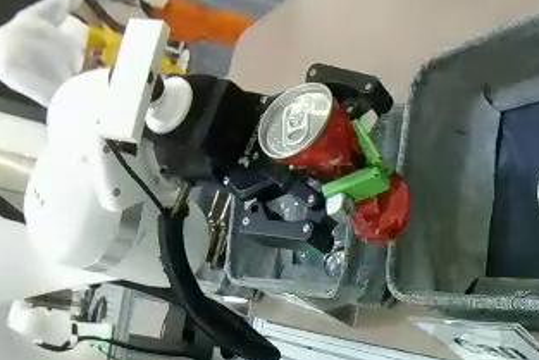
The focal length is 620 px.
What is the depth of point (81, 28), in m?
2.525
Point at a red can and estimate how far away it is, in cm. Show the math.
Pixel: (307, 131)
Edges: (269, 156), (346, 117)
Size in the image = sqrt((346 - 269)**2 + (156 - 117)**2) = 86 px
True size ~ 5.3 cm
Distance from the camera = focal length * true size / size in the image = 620 * 5.3 / 86 = 38.2 cm
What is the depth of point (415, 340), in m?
0.634
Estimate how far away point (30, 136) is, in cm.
570.5
